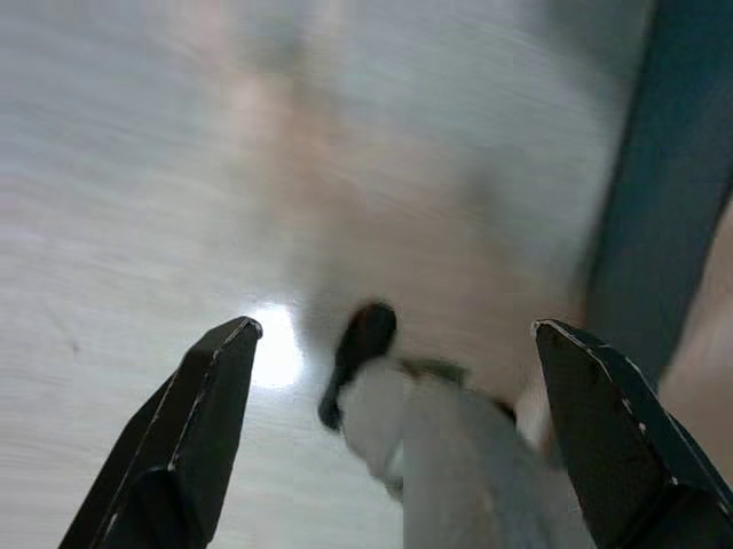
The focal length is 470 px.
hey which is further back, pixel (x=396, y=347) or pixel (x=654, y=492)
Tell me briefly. The farther one is pixel (x=396, y=347).
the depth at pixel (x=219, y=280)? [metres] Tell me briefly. Around 0.547 meters.
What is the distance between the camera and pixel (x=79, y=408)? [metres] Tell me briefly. Its depth is about 0.524 meters.
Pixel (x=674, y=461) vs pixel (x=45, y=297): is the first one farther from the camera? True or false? false
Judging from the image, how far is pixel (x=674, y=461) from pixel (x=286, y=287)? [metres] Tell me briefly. Approximately 0.513 meters.
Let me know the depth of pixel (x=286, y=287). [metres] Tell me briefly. Roughly 0.561 meters.
